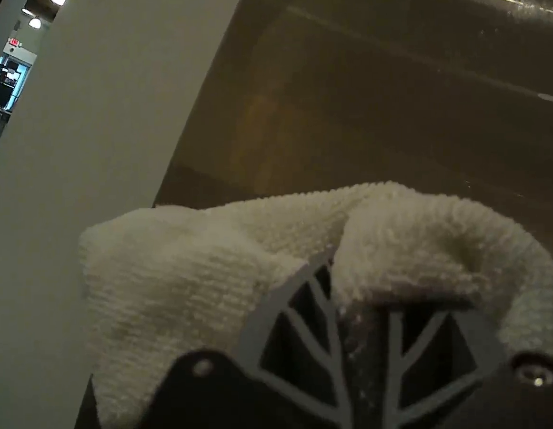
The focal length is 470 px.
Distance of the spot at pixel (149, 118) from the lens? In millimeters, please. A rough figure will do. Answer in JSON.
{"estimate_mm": 288}

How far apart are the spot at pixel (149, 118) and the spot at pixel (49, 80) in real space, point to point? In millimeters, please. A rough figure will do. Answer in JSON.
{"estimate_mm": 159}

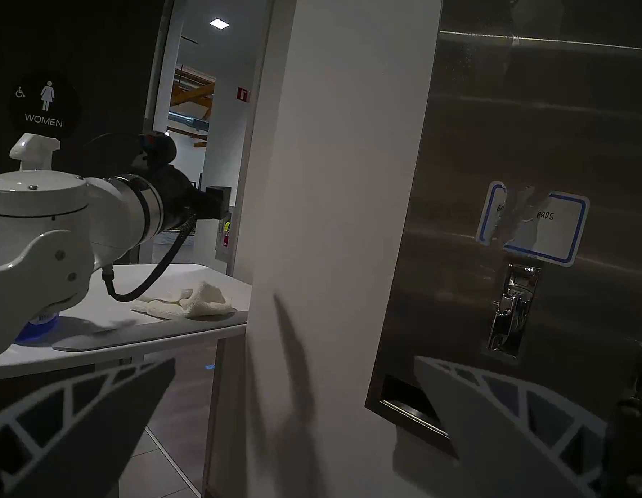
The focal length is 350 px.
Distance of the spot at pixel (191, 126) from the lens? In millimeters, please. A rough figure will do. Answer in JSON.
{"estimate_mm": 4586}

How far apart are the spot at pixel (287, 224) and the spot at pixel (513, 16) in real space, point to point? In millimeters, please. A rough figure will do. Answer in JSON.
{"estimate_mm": 389}

